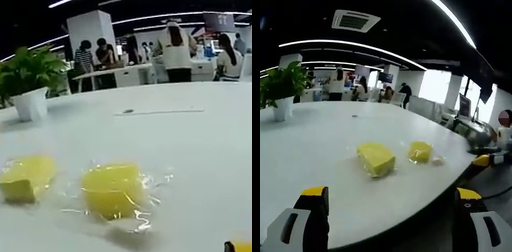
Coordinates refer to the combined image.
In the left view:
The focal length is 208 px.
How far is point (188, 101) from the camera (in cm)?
68.7
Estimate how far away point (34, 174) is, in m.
0.315
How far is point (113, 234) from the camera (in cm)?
22.9
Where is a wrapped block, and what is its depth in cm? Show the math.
Position in the image: (113, 189)
Edge pixels: (83, 196), (144, 187)
Size in pixels = √((144 - 83)² + (196 - 187)²) = 62 px
True size ≈ 7.9 cm
Distance = focal length × true size / size in pixels = 208 × 7.9 / 62 = 26.5 cm
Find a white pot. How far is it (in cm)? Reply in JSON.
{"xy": [30, 105], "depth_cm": 82.9}
